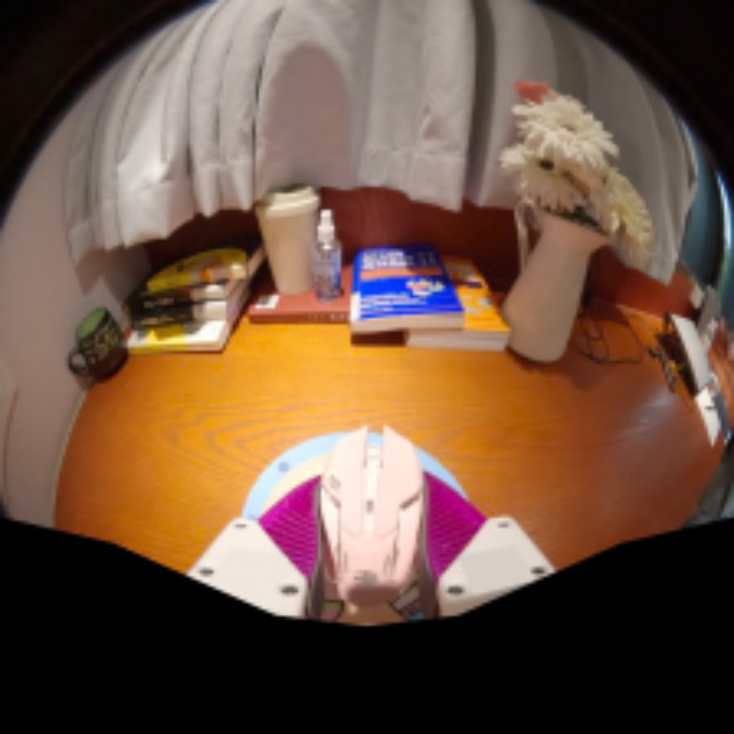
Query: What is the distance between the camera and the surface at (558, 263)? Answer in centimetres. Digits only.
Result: 28.6
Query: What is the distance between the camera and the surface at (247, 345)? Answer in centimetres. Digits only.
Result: 38.7
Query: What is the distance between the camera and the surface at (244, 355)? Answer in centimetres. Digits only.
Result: 37.5
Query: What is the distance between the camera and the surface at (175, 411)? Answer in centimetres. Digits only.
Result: 30.6
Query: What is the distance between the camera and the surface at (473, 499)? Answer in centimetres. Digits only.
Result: 24.7
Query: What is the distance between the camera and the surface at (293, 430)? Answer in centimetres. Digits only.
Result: 29.9
